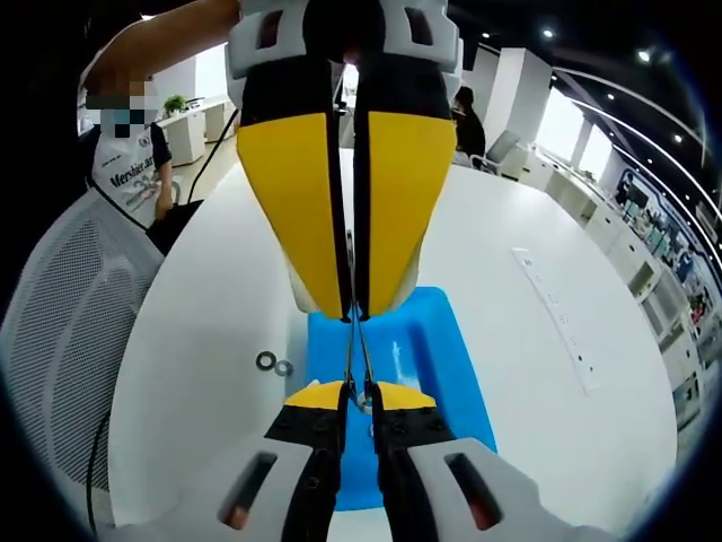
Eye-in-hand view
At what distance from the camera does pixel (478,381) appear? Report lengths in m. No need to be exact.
0.21
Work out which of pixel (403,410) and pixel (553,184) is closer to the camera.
pixel (403,410)
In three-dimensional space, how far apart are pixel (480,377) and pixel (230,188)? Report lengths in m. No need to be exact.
0.52
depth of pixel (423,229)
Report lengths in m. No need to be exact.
0.05
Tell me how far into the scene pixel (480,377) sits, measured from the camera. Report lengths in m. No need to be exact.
0.21
